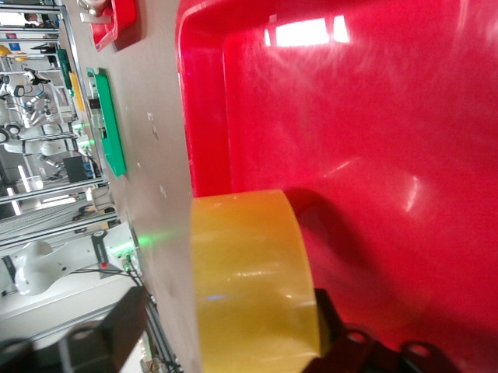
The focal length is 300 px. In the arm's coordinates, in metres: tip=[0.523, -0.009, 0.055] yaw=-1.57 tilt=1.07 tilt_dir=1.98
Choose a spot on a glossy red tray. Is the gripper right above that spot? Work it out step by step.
Glossy red tray: pixel (355, 106)
Going straight down, the gripper lands at: (312, 259)
Error right in the image ≈ 0.016 m
Error up in the image ≈ 0.098 m
Image right, in the arm's axes = (cos(yaw), sin(yaw)) = (cos(-1.57), sin(-1.57)) = (0.001, -1.000)
Image up, in the arm's axes = (-sin(yaw), cos(yaw)) = (1.000, 0.001)
Move = error right · image right + error up · image up = 0.016 · (0.001, -1.000) + 0.098 · (1.000, 0.001) = (0.098, -0.016) m
Target = tip + move = (0.523, -0.009) + (0.098, -0.016) = (0.621, -0.025) m
Distance to move = √(0.098² + (-0.016)²) = 0.099 m
Lined up (within 0.02 m)? 0.099 ≥ 0.02, so no
